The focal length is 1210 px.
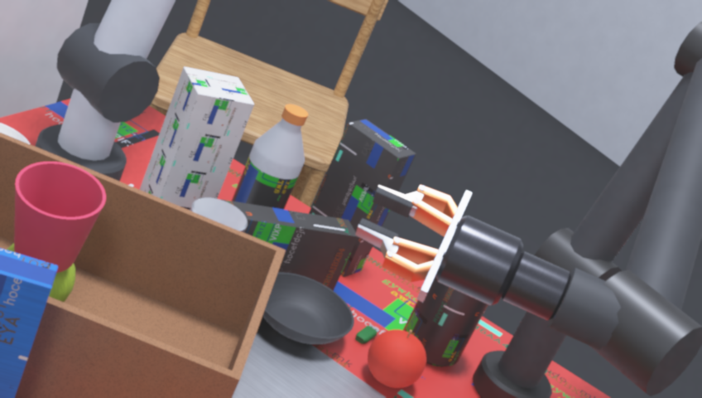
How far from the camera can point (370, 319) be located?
151.0cm

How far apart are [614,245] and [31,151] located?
2.144ft

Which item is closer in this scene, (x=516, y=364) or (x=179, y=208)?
(x=179, y=208)

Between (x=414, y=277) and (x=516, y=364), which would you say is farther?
(x=516, y=364)

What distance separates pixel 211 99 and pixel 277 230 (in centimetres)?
17.3

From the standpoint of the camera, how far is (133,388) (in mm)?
1106

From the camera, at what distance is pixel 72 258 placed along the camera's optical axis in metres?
1.188

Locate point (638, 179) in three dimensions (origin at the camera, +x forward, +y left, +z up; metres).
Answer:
(1.346, -0.321, 0.022)

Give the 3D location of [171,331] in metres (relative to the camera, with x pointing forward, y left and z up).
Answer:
(1.319, 0.196, -0.144)

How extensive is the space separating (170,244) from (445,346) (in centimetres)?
36.0

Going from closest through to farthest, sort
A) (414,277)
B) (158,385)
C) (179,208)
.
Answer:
1. (414,277)
2. (158,385)
3. (179,208)

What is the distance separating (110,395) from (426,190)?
1.152 ft

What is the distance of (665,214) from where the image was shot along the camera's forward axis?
108.4 cm

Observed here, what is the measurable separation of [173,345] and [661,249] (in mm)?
538

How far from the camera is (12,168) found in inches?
51.59

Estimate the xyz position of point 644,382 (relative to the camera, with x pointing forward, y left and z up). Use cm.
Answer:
(96.8, -23.5, -14.7)

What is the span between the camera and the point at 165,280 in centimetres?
134.7

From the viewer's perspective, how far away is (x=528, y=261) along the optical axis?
99.7 centimetres

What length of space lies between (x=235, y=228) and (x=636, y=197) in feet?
1.472

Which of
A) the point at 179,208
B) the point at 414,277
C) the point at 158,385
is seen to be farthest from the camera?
the point at 179,208

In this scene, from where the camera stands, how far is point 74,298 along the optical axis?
1.303 metres

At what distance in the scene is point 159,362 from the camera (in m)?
1.092

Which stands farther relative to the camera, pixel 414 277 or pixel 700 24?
pixel 700 24
